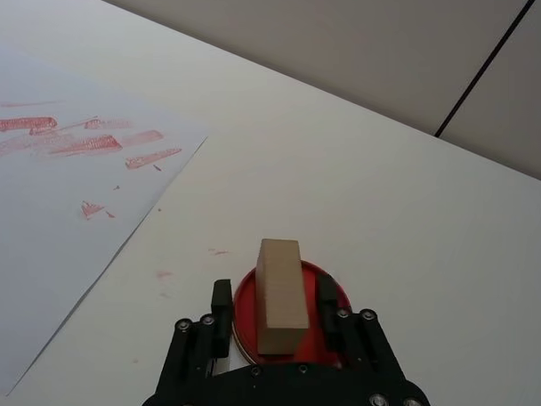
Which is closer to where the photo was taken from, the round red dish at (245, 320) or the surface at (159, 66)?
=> the round red dish at (245, 320)
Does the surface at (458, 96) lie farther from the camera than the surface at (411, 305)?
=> yes
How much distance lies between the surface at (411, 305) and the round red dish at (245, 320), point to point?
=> 11.8 cm
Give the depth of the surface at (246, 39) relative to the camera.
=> 38.1 cm
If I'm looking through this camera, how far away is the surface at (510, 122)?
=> 35.3 cm
